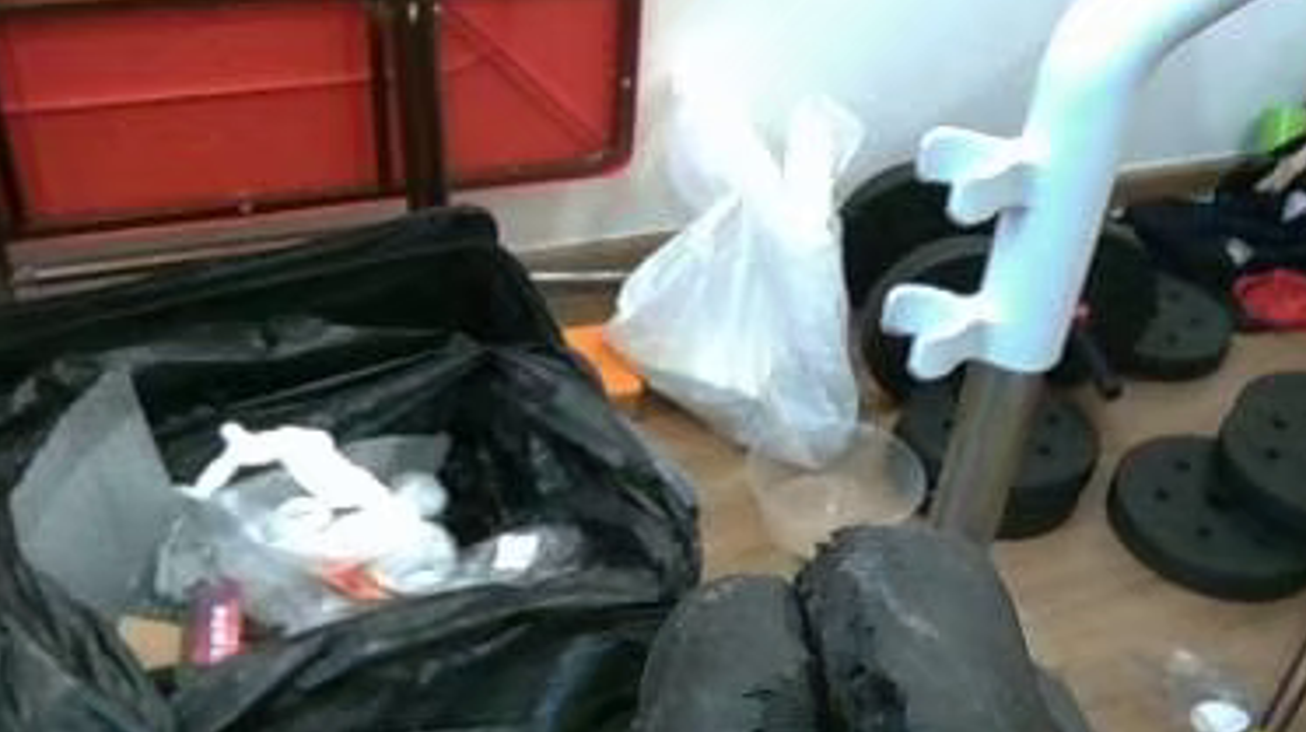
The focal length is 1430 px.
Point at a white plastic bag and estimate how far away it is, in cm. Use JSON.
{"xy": [733, 313], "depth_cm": 140.7}
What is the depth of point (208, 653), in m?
0.96
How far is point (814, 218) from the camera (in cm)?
137.4
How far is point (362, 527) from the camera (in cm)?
101.0
